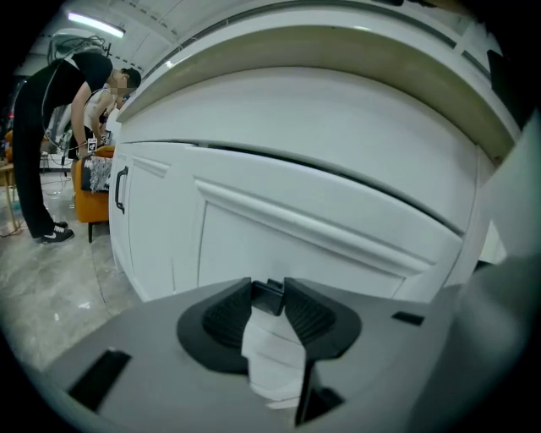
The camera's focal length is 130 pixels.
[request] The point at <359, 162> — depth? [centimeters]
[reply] 7.6cm, roughly.
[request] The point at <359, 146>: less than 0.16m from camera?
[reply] Yes.
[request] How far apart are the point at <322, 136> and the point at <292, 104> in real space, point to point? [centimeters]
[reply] My estimate is 4.0cm.
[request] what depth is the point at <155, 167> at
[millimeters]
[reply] Looks like 155mm.
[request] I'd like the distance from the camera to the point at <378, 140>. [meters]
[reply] Looks like 0.069m.
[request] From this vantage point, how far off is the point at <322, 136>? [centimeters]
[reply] Roughly 8.2cm.
